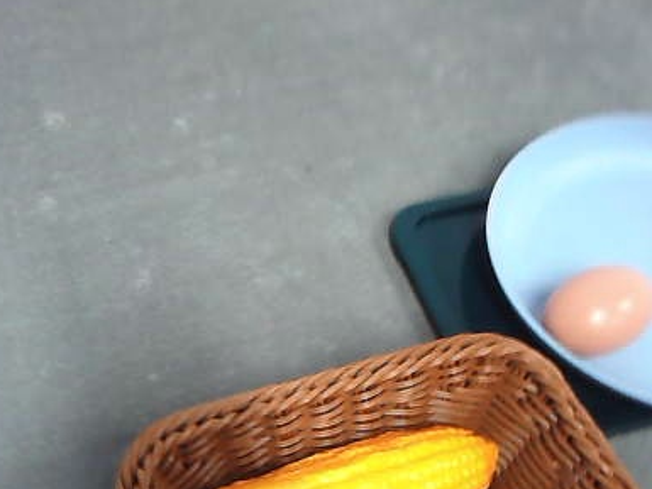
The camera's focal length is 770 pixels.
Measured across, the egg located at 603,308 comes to 0.054 m.
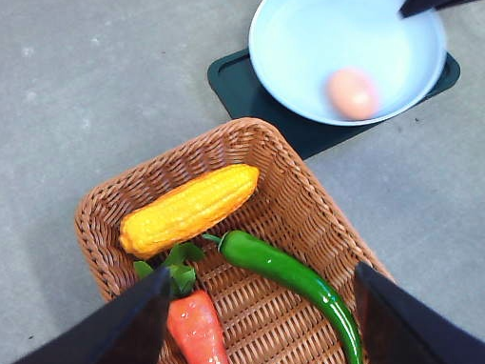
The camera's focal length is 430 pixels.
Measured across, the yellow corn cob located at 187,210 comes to 0.045 m.
